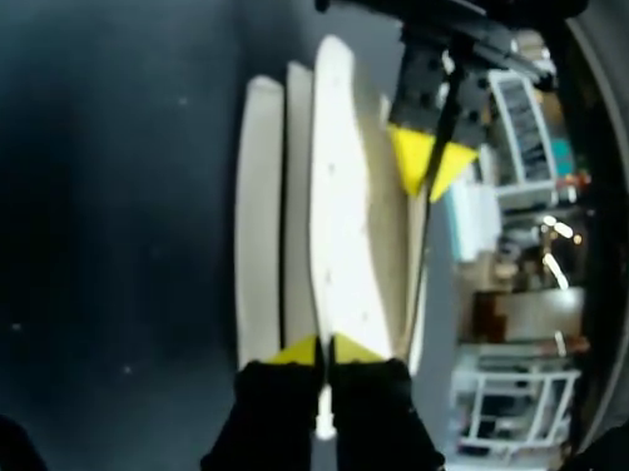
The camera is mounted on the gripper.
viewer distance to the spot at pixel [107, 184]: 8.5 centimeters
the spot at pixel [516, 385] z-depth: 209.5 centimeters
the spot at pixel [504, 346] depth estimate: 235.1 centimeters
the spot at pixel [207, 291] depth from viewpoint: 11.8 centimeters
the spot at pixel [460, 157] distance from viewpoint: 13.2 centimeters
